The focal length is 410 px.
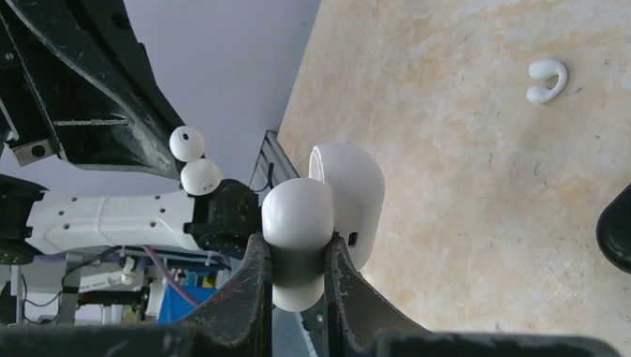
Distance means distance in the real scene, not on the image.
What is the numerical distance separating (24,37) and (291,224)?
0.15m

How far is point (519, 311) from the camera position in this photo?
9.91 inches

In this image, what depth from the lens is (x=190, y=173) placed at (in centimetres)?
16.7

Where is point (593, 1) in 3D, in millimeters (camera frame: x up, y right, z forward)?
(108, 169, 246)

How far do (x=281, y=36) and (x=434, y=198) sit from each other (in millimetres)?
502

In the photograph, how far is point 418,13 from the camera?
41.2cm

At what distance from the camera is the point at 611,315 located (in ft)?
0.67

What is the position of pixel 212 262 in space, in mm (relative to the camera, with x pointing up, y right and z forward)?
(-180, -220, 860)

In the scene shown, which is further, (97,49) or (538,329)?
(538,329)

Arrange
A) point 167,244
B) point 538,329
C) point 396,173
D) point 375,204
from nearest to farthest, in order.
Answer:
point 375,204
point 538,329
point 396,173
point 167,244

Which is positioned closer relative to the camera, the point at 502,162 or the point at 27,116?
the point at 27,116

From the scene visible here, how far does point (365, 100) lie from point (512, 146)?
22.6 cm

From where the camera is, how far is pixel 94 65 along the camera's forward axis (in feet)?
0.56

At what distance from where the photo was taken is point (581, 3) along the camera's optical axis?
0.829 feet

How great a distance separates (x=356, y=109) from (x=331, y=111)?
69 mm

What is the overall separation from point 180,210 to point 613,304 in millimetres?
416

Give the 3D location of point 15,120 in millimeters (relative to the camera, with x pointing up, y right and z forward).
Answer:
(28, -146, 195)

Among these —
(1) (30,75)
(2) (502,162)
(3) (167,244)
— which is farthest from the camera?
(3) (167,244)

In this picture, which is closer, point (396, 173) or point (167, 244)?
point (396, 173)

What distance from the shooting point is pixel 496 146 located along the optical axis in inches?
11.52

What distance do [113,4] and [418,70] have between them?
28.4 centimetres

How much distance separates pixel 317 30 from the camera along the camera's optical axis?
2.186 feet

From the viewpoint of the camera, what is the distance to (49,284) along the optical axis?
0.78 m
